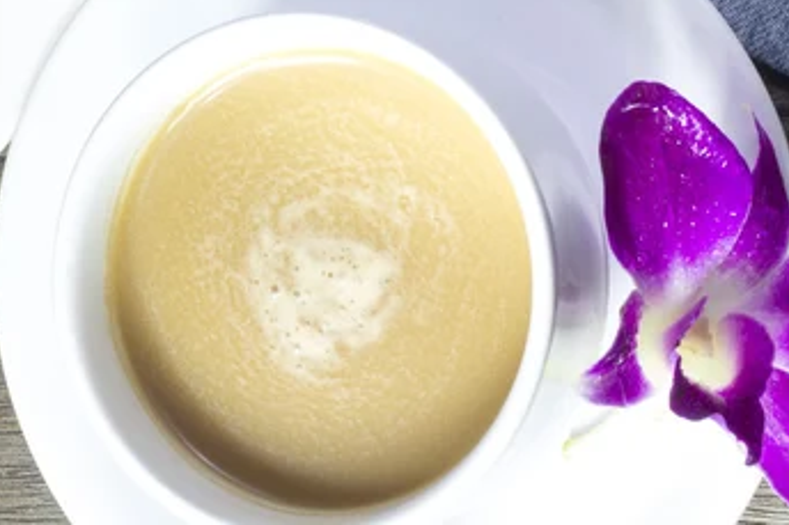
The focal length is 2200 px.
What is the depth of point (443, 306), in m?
0.370
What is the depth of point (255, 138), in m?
0.380
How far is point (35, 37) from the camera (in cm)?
41.5
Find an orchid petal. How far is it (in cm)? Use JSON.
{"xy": [670, 189], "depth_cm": 36.2}
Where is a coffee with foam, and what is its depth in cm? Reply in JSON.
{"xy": [322, 278], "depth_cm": 37.5}
